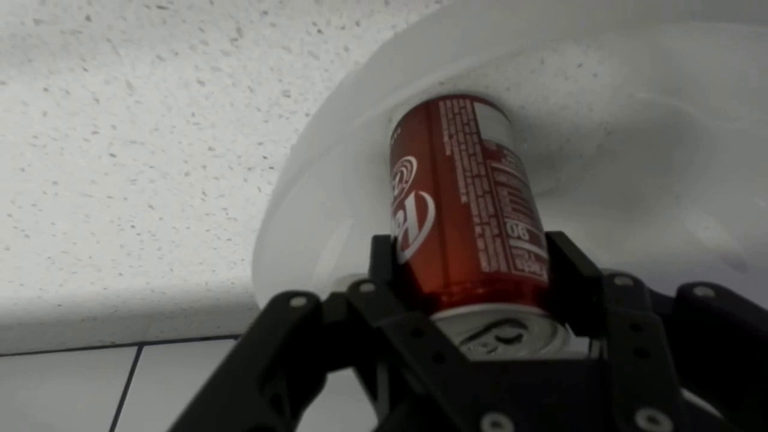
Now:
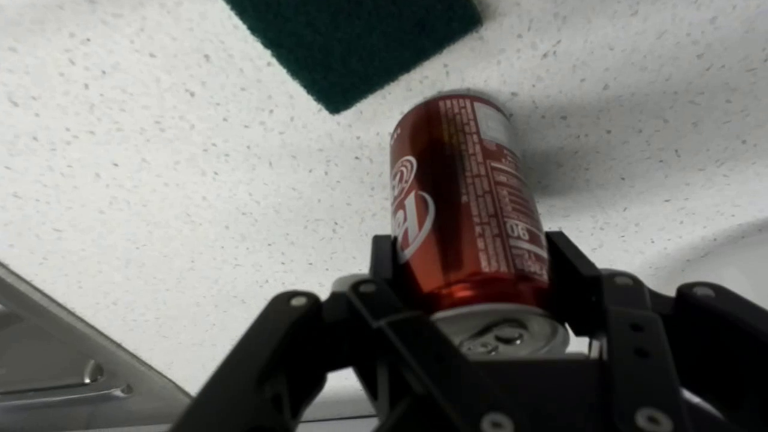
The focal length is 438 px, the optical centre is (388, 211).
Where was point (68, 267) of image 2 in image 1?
out of view
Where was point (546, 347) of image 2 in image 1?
moved
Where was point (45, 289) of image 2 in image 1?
out of view
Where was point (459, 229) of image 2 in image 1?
moved
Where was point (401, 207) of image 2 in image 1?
moved
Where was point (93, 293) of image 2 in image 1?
out of view
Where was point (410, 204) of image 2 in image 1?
moved
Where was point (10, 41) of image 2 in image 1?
out of view
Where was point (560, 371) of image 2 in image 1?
on the gripper
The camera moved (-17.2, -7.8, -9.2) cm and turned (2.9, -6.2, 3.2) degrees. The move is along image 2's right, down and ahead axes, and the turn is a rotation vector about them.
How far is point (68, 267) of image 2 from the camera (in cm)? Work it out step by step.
Match in image 1: out of view, so can't triangulate
Depth by eye ≈ 28.6 cm
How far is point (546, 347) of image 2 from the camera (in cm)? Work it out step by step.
Match in image 1: it moved, so can't triangulate
Depth by eye ≈ 14.1 cm
